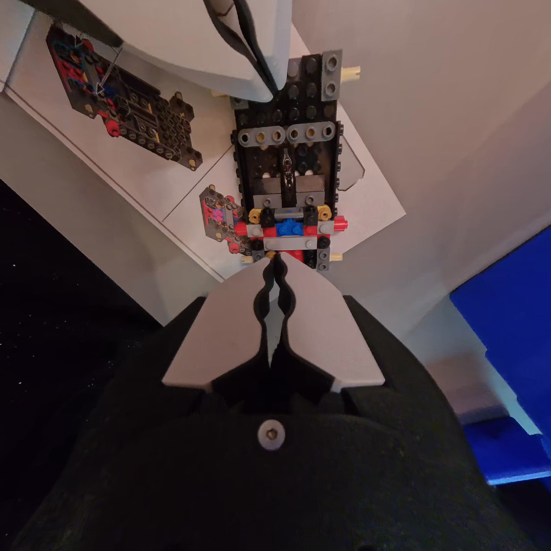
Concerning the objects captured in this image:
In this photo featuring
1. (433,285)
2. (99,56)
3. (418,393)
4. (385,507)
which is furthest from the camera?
(433,285)

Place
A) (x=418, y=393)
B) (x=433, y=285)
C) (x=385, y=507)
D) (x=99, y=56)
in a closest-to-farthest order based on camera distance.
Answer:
(x=385, y=507), (x=418, y=393), (x=99, y=56), (x=433, y=285)

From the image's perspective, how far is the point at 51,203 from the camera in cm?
15.3

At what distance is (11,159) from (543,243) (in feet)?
1.051

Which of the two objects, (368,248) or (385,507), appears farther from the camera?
(368,248)

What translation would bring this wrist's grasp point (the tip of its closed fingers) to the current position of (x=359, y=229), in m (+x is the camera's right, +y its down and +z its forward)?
(0.055, -0.020, 0.005)

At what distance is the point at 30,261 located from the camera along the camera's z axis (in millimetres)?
177

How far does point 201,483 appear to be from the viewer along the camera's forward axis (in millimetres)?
43

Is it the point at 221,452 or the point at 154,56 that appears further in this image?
the point at 154,56

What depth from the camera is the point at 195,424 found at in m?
0.052

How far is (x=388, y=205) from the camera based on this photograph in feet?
0.458

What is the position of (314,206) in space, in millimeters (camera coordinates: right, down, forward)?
(22, -39, 131)

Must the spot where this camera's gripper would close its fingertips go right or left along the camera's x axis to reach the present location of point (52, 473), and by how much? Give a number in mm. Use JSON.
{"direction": "left", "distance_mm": 178}

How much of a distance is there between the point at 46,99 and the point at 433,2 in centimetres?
19.0

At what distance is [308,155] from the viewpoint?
12.3cm

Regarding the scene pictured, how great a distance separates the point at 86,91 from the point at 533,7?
0.206m

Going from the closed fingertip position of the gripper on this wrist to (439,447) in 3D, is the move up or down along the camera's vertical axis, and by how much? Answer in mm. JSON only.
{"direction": "down", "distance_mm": 48}

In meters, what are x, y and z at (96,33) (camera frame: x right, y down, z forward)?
(-0.049, -0.067, 0.064)

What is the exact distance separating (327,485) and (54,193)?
208 mm

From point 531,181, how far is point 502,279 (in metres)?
0.056

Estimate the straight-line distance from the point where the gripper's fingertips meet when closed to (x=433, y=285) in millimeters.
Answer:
118

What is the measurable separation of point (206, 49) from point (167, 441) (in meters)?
0.110

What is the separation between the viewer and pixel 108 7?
61mm

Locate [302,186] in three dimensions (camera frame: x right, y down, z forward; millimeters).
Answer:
(15, -50, 130)

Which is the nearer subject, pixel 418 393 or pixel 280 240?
pixel 418 393

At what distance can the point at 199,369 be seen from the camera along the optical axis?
6.7cm

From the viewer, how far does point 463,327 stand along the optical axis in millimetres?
184
